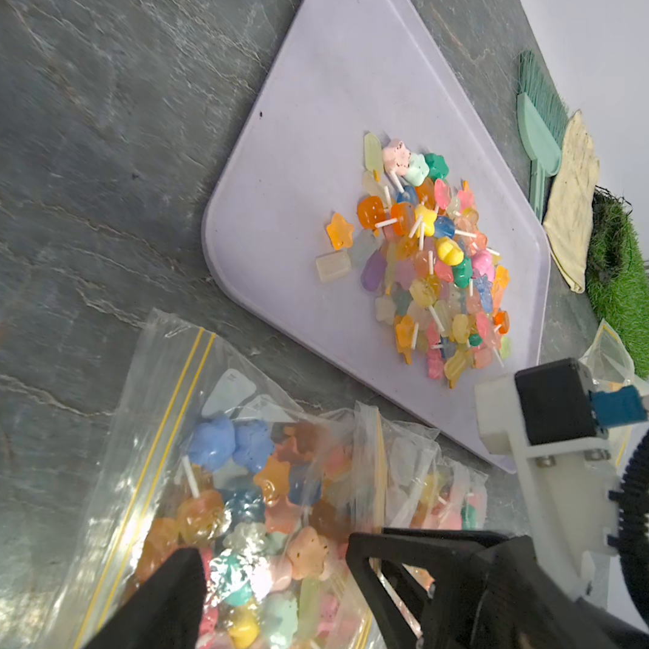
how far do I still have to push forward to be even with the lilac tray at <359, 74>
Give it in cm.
26.9 centimetres

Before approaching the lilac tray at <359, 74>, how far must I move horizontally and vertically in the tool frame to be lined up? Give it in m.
0.016 metres right, 0.113 metres up

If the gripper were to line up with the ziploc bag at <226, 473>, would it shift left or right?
left

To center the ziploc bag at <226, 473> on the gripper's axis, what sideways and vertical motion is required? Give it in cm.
5.1 centimetres left, 5.0 centimetres down

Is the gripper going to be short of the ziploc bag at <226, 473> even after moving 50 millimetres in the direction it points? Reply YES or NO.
YES

